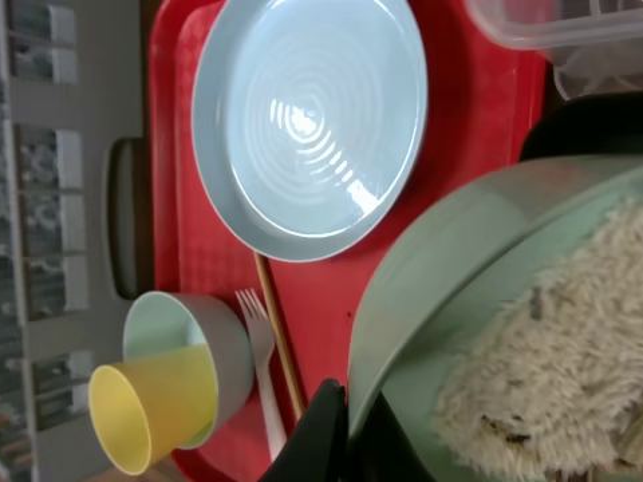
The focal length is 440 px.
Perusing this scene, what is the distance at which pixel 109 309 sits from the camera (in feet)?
1.328

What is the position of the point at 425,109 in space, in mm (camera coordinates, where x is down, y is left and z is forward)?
(-65, -52, 212)

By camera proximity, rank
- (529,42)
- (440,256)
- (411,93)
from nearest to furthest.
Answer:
(440,256), (529,42), (411,93)

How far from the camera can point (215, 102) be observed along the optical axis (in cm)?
32.0

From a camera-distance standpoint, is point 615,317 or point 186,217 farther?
point 186,217

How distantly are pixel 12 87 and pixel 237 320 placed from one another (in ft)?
0.775

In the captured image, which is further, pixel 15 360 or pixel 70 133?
pixel 15 360

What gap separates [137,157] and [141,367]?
200mm

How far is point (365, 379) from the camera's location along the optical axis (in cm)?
7.7

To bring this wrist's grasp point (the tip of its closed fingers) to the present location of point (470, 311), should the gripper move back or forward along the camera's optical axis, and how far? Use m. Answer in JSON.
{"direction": "forward", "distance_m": 0.028}

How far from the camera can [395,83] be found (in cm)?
23.6

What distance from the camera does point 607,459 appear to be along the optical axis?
11.7 cm

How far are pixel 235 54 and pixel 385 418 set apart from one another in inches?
11.49

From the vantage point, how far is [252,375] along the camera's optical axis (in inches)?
13.00

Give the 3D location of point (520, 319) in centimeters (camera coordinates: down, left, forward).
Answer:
(2.3, -5.8, 12.3)

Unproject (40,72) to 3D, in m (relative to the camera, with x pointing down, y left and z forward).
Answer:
(-0.128, 0.212, 0.340)

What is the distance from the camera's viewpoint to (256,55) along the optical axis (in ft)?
0.984

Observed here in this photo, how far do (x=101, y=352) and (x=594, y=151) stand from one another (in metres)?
0.411

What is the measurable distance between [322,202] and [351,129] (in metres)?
0.050

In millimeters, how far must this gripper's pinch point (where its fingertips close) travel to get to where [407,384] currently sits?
34

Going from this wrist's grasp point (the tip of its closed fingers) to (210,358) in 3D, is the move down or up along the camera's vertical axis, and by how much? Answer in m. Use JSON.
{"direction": "down", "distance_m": 0.044}

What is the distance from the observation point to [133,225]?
419mm

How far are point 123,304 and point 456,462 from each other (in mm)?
364

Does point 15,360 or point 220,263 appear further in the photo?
point 15,360

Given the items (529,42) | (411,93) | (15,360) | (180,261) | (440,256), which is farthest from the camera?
(15,360)

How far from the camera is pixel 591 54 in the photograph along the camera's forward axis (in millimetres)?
164

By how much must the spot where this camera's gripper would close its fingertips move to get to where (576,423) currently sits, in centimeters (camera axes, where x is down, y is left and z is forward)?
(1.8, -6.7, 2.4)
